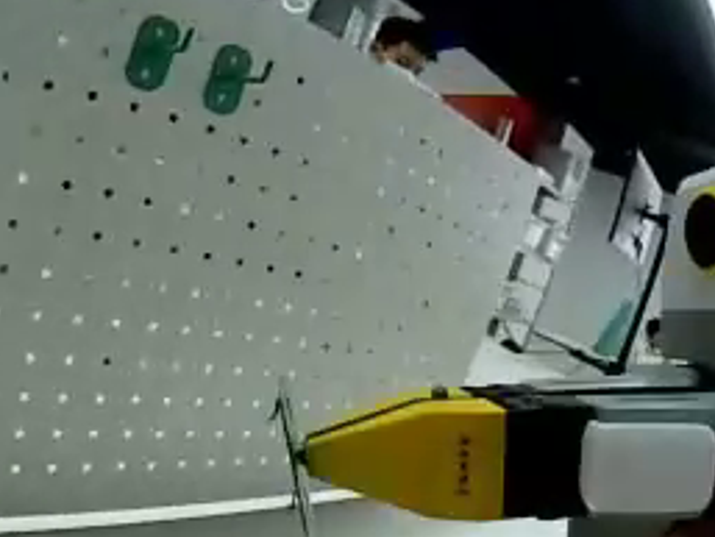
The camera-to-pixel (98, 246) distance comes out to 31.7 centimetres.
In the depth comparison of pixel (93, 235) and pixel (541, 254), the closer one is pixel (93, 235).
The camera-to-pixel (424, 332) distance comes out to 54.3 centimetres.
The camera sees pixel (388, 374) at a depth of 52.8 centimetres.
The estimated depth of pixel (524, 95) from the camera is 460.7 centimetres.
